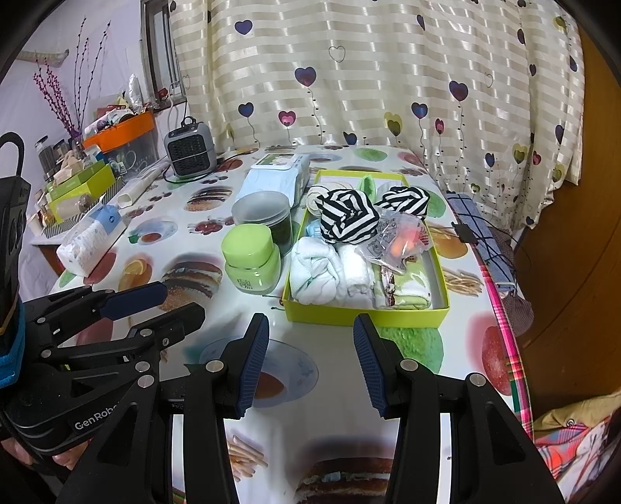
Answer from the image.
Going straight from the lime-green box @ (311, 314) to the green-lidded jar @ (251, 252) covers 0.08 m.
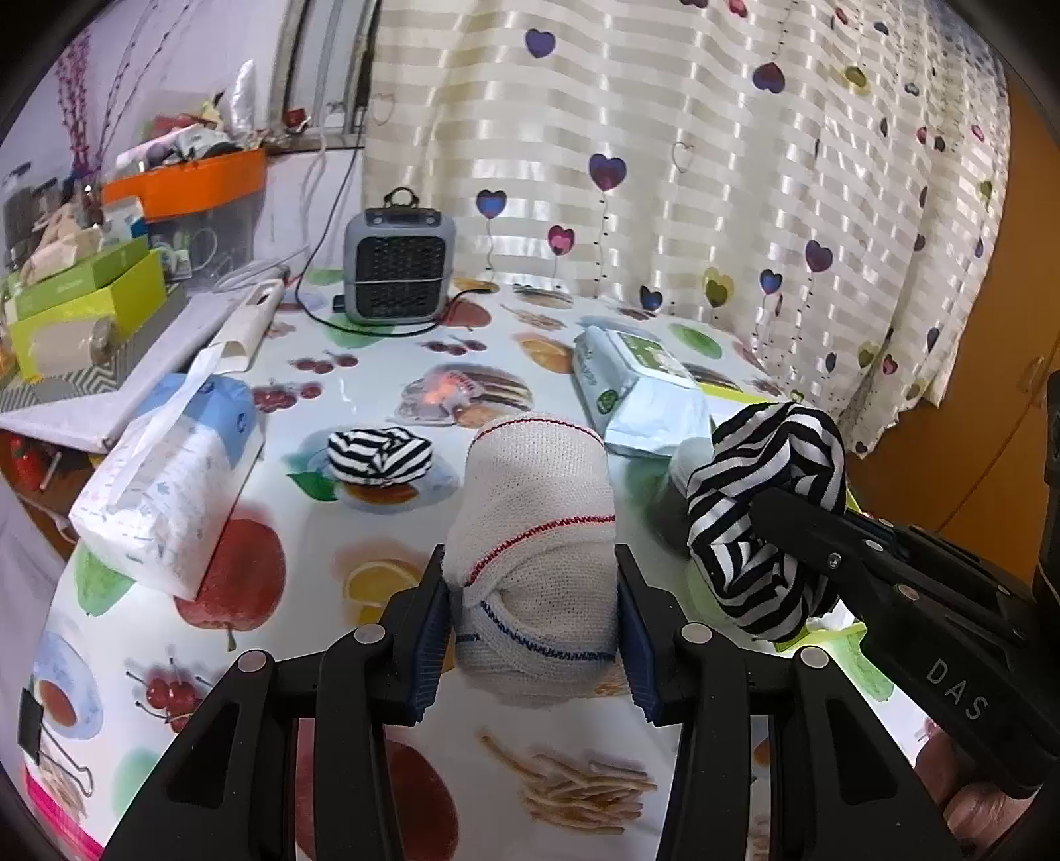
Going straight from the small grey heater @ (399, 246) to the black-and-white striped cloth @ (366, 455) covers 0.24 m.
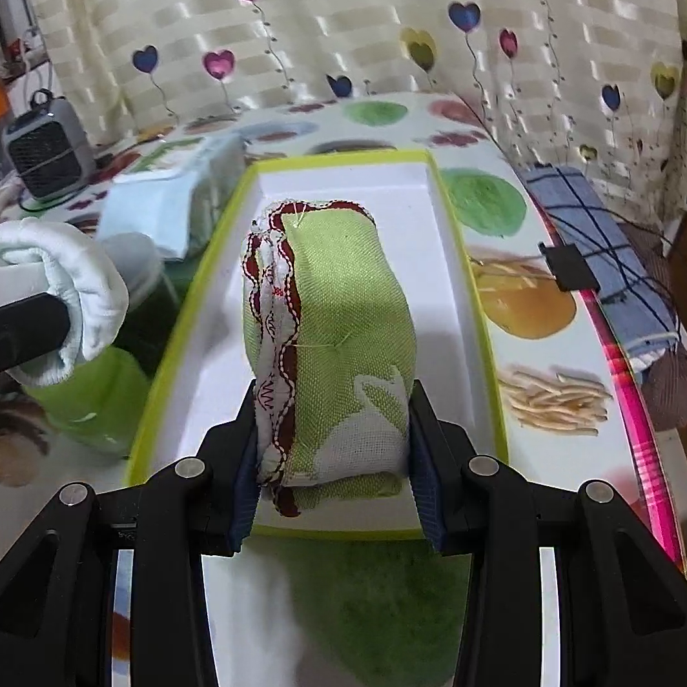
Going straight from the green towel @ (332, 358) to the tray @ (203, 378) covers 0.13 m.
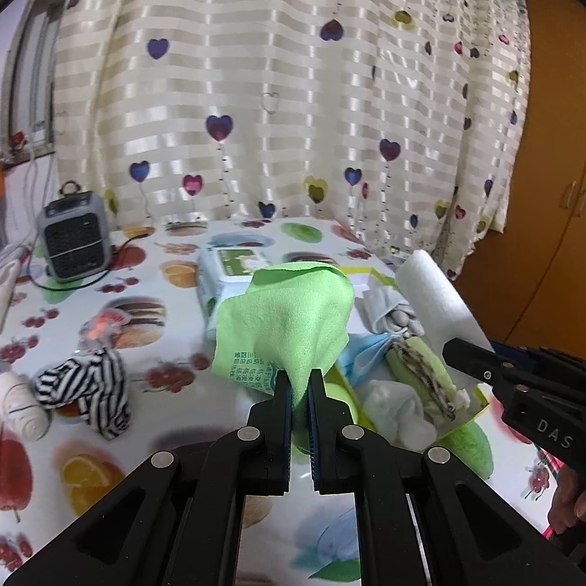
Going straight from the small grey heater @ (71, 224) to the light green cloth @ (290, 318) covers 0.38 m.
